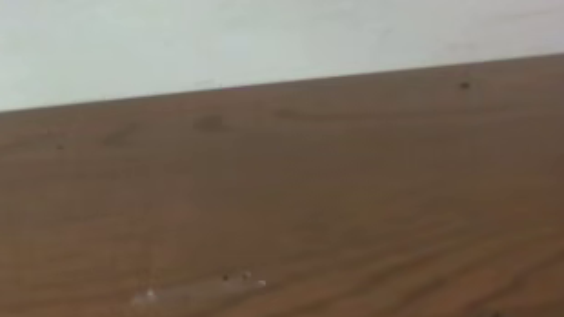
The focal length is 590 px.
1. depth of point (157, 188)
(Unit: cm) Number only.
44.0
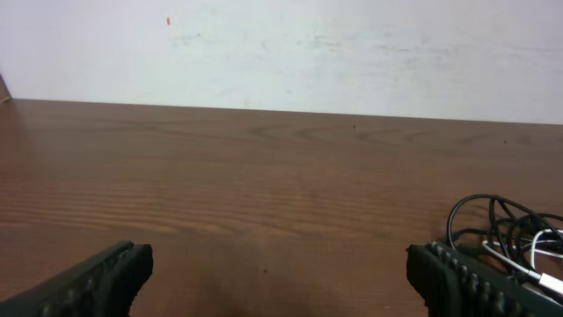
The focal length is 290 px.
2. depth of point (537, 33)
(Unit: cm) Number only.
53.4
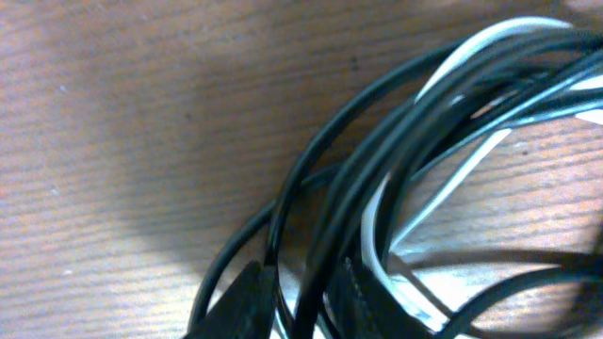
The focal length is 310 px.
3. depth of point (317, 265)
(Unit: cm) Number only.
8.8
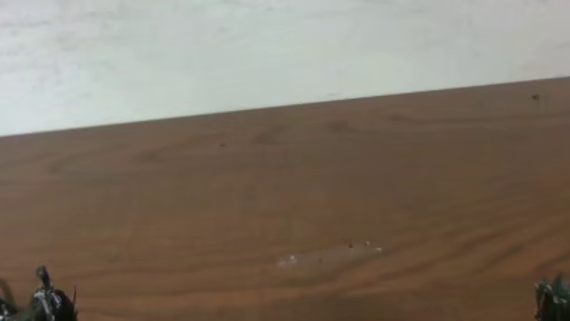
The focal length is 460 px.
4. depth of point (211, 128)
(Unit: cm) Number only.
56.6
